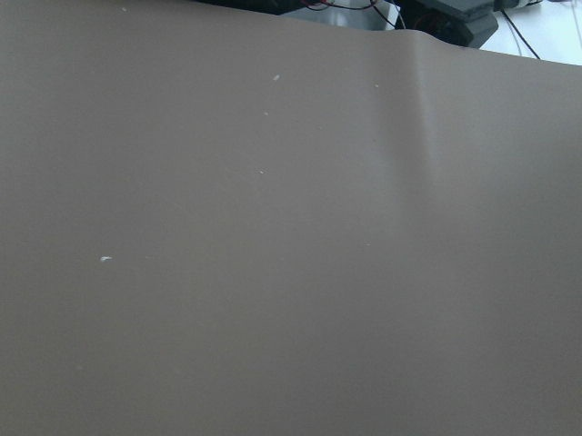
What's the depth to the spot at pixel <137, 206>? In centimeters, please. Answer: About 36.5 cm.
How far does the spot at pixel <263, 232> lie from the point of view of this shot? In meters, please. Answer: About 0.379 m.
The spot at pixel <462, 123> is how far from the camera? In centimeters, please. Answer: About 45.6 cm.
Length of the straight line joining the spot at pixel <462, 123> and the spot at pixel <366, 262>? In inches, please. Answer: About 7.7 in.
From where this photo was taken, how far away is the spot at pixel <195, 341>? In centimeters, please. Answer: About 34.2 cm.
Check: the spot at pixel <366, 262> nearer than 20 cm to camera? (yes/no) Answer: No.
